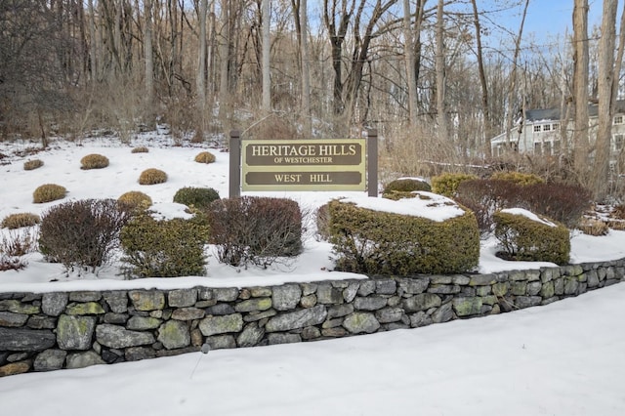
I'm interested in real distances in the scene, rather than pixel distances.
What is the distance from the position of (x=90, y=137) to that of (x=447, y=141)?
11.3 m

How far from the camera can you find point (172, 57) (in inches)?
760

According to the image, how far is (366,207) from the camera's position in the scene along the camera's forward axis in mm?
4004

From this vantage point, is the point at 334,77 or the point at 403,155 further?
the point at 334,77

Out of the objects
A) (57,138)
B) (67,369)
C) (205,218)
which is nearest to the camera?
(67,369)

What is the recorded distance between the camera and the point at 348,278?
12.3ft

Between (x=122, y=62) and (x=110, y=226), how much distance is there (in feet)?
57.4

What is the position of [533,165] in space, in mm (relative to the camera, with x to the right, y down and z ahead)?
(5614, -1078, 10727)

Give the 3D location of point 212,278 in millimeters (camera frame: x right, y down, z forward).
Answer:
(-819, 579, 3457)

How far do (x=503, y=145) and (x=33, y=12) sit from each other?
488 inches

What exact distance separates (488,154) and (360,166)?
7.43m

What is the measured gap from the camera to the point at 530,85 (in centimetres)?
3216

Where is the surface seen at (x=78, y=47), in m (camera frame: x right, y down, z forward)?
(-8.76, -6.02, 15.84)

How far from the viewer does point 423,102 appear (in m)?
26.3

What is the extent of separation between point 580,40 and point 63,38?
44.2 ft

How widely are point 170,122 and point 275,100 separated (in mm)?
4833

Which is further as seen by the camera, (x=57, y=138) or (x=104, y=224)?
(x=57, y=138)

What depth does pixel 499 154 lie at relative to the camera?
11.8 metres

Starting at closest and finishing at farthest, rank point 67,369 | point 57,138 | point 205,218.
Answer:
point 67,369 < point 205,218 < point 57,138

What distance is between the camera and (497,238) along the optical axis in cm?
517

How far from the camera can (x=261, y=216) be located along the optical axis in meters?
3.94

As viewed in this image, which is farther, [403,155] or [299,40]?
[299,40]

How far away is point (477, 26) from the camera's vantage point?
17859 millimetres
